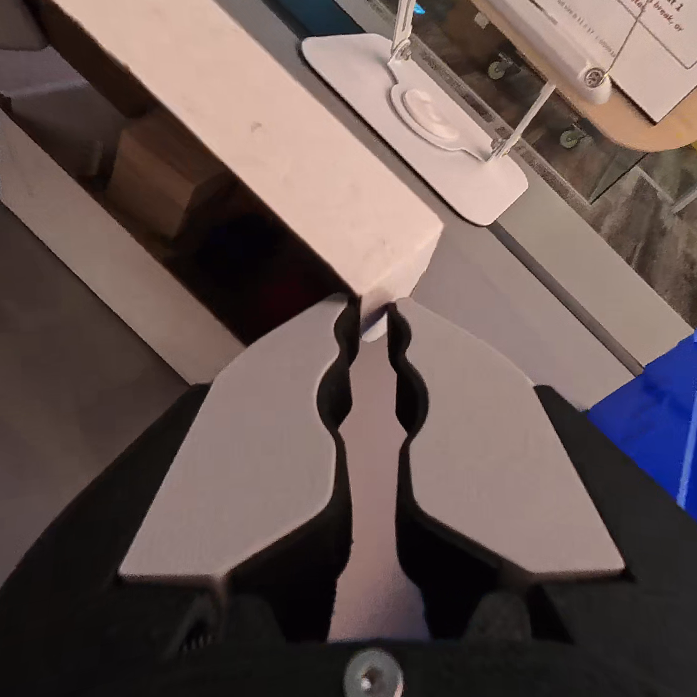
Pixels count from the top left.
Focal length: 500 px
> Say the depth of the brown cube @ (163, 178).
I'd say 185 mm.
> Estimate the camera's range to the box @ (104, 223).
189 mm or so.
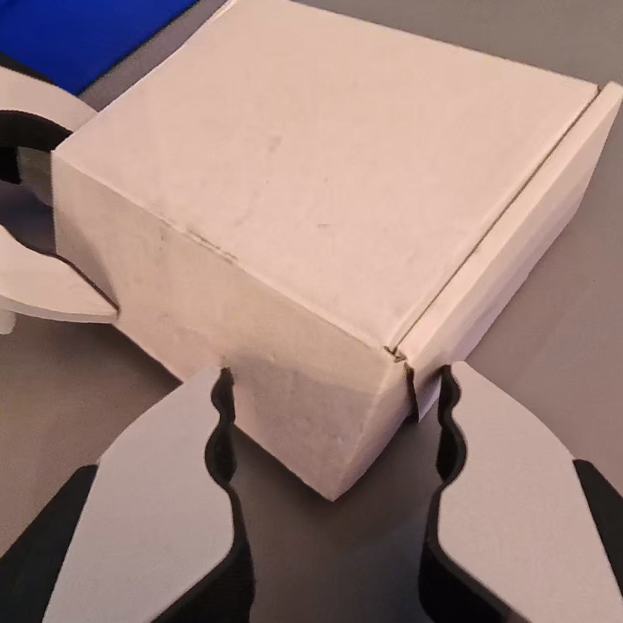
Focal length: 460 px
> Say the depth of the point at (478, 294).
I'd say 130 mm.
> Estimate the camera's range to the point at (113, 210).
163 mm or so.
